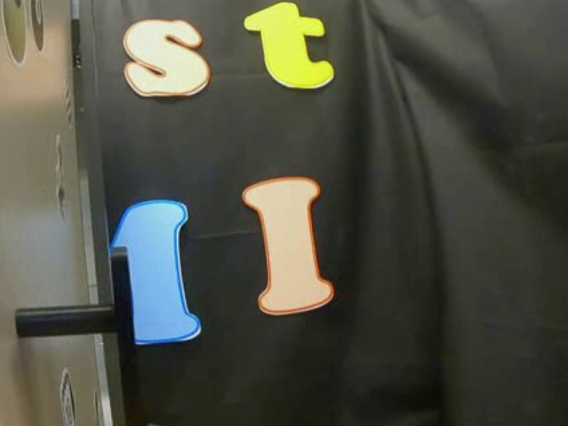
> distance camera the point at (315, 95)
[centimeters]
94.8 cm
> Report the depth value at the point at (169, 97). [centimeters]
83.5 cm
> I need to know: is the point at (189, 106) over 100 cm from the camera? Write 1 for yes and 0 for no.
0
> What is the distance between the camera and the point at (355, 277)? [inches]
36.3 in
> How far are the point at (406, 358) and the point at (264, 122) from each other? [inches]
25.6 in
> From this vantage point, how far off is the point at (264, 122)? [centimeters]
89.9 cm
